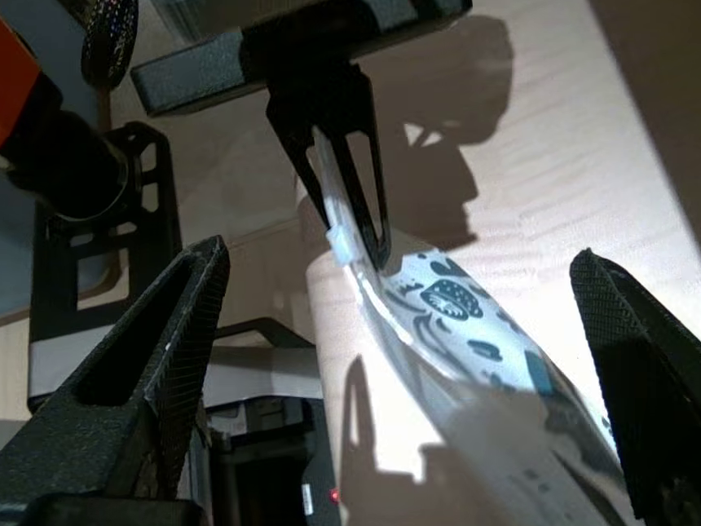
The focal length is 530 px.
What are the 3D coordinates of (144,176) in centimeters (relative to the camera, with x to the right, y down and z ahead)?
(-21.6, -9.1, 55.5)

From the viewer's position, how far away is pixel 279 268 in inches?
46.74

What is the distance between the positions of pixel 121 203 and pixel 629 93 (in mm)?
454

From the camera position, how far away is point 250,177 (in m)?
1.307

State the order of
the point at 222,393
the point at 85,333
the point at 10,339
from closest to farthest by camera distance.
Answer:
the point at 85,333 < the point at 222,393 < the point at 10,339

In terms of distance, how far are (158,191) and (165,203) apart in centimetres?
1.7

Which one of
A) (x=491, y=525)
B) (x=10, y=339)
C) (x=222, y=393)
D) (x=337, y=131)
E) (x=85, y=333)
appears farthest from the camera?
(x=10, y=339)

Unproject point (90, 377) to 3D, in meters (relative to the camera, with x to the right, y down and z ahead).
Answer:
(-0.039, 0.017, 0.079)

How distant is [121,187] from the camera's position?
0.527m

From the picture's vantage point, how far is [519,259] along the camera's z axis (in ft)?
0.919

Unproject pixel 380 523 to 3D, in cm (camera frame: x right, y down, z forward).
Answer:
(1.4, 12.7, 25.4)

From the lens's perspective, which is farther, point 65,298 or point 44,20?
point 44,20

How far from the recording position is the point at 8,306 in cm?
125.1

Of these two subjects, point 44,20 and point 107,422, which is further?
point 44,20

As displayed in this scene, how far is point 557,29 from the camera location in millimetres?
322

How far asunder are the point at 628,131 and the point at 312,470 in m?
0.668

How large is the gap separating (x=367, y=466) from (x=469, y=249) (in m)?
0.127

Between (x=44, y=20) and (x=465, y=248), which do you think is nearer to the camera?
(x=465, y=248)

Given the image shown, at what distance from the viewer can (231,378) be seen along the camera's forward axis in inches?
33.42

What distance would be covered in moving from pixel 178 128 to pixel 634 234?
53.82 inches

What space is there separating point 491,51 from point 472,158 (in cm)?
7.6

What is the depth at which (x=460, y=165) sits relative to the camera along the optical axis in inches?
12.15

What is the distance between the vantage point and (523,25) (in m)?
0.329
